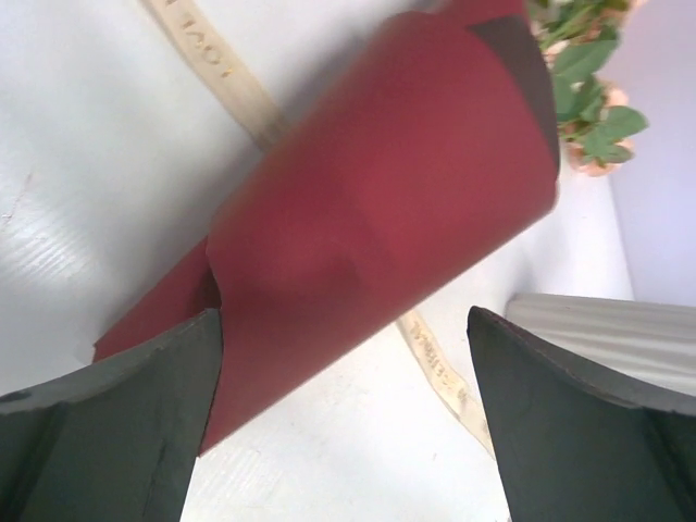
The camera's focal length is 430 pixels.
Work out how far the spot at x=389, y=432 is from the camera's viewpoint. No need to be exact.
=> 31 centimetres
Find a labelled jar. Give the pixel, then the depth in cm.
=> I can't find the labelled jar in this picture.
What depth does the camera see the spot at x=207, y=123 at? No need to be exact.
=> 21 centimetres
